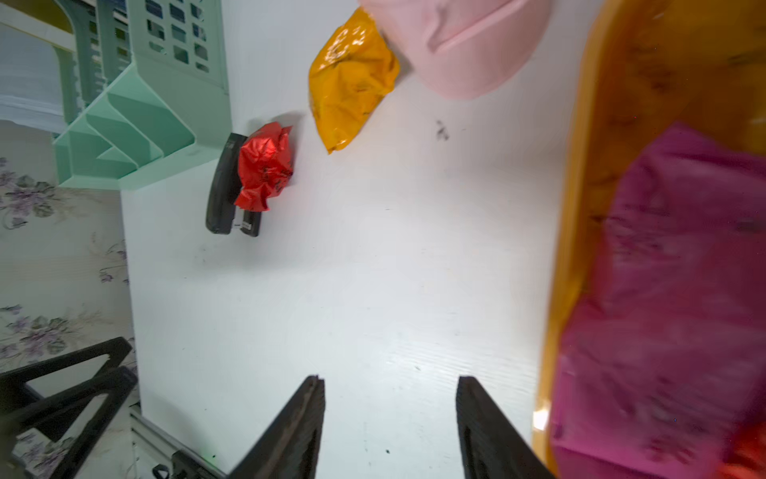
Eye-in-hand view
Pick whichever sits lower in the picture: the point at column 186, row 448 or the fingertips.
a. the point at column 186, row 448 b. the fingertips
a.
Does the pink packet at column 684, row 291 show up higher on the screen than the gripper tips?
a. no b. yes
b.
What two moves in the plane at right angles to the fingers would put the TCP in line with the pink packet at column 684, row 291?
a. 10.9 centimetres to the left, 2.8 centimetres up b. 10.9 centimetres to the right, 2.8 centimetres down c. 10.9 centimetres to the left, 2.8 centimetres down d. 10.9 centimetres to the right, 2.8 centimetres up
d.
